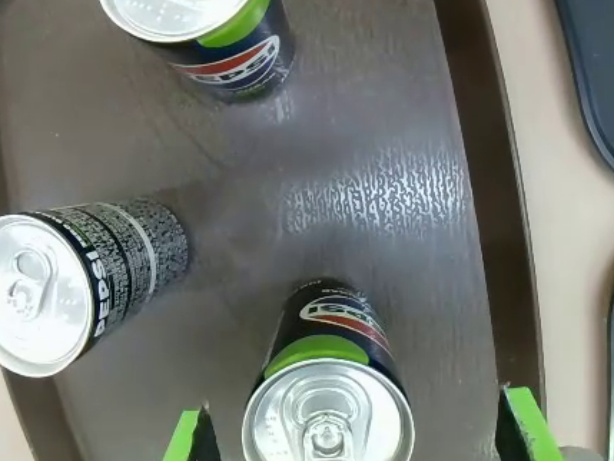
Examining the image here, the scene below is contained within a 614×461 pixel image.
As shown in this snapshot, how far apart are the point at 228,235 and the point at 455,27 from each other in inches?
6.11

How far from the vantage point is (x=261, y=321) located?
26.3cm

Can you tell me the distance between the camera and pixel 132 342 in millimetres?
267

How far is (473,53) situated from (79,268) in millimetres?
199

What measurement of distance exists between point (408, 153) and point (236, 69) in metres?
0.104

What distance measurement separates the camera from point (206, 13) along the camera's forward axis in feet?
0.439

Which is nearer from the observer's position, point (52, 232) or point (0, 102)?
point (52, 232)

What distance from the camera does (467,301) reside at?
0.844ft

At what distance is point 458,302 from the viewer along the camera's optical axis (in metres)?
0.258

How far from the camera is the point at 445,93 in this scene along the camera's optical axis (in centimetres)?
24.7

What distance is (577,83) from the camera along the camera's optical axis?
0.786ft

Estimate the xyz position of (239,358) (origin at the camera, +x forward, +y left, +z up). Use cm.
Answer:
(26.6, 3.6, -6.7)

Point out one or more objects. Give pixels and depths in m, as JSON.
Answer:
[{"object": "brown tray", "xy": [445, 232], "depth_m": 0.254}]

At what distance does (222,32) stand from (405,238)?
0.150 m

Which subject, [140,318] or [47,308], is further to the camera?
[140,318]

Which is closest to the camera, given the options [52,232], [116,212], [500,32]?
[52,232]

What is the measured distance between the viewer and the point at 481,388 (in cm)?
26.2

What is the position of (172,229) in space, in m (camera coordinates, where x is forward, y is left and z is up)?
(0.234, 0.062, 0.001)
